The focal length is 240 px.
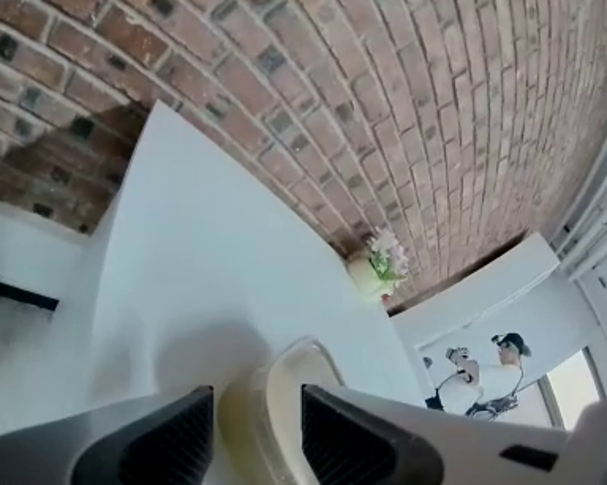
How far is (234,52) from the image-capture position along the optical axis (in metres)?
0.303

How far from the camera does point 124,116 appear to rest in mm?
297

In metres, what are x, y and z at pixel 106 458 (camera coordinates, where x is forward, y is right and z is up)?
(0.031, -0.045, -0.051)

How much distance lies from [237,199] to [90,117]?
11.06 inches

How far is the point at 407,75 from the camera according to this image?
41.6cm

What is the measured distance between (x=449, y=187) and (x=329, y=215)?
427mm

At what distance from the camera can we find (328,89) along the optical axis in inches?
15.64

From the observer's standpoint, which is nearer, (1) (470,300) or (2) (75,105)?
(2) (75,105)

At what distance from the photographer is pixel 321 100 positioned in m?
0.410

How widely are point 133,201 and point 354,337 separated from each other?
46.2cm

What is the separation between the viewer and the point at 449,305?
1.381 meters

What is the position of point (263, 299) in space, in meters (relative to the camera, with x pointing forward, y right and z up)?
(0.249, -0.043, -0.061)

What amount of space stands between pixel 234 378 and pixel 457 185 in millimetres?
866

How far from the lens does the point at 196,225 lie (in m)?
0.215

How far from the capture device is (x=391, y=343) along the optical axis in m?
0.776

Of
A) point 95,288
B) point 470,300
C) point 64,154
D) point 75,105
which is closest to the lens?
point 95,288

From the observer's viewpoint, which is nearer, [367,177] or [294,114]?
[294,114]
